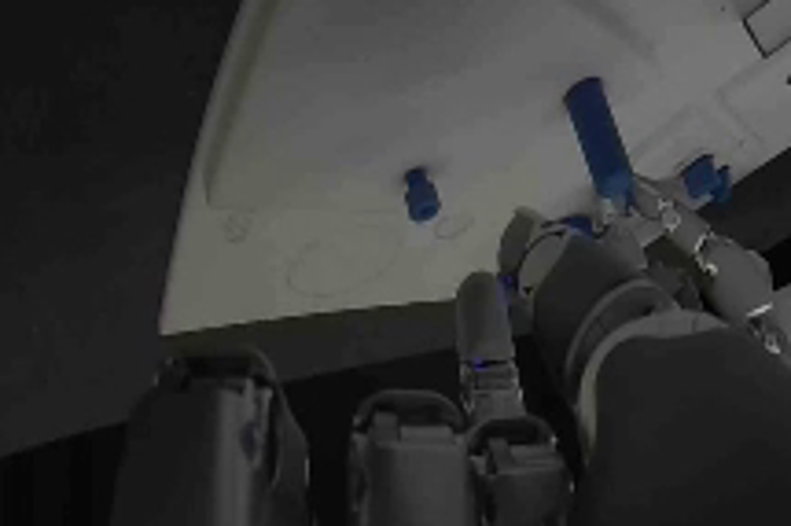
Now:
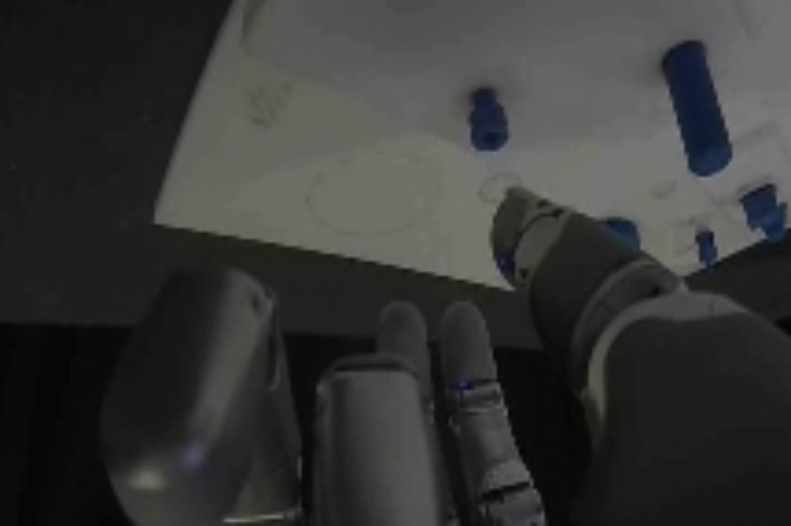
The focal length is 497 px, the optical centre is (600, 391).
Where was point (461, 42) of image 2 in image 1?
[384, 145]
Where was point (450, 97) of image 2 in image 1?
[387, 183]
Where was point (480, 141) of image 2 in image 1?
[416, 215]
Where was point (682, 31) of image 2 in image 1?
[575, 72]
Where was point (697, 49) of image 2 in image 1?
[592, 83]
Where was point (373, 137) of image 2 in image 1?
[332, 222]
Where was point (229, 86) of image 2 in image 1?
[204, 222]
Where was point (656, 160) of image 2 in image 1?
hidden
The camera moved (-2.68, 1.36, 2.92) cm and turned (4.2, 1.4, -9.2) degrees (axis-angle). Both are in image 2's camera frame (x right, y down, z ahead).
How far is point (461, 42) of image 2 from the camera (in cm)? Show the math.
Same point in image 1: (384, 145)
Lens distortion: too large to triangulate
Depth by eye ≈ 12.9 cm
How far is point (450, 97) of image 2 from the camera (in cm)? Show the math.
Same point in image 1: (387, 183)
Lens distortion: too large to triangulate
Depth by eye ≈ 14.9 cm
